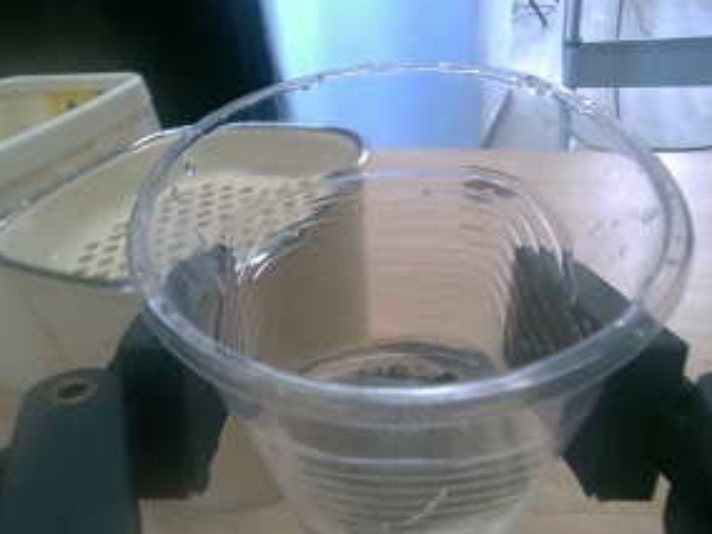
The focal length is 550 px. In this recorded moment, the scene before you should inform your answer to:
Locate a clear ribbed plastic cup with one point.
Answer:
(412, 319)

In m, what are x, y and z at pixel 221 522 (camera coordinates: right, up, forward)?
(-0.059, -0.112, 0.238)

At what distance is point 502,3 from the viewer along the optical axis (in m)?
1.932

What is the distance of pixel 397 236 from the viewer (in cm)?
14.6

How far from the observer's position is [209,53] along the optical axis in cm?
185.6

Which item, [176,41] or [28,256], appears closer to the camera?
[28,256]

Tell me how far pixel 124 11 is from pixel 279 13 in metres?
0.556

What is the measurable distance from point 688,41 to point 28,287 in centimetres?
187.8

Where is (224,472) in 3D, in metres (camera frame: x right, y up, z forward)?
(-0.055, -0.085, 0.225)

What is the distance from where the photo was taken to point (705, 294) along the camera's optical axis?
32.5cm

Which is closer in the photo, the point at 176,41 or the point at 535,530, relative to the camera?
the point at 535,530

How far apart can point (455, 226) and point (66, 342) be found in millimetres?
156

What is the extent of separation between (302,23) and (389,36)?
1.055 feet

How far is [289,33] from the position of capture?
1.894 metres

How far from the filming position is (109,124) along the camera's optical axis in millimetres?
305

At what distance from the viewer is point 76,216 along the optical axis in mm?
252

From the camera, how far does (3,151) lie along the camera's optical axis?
251mm

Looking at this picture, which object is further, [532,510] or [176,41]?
[176,41]
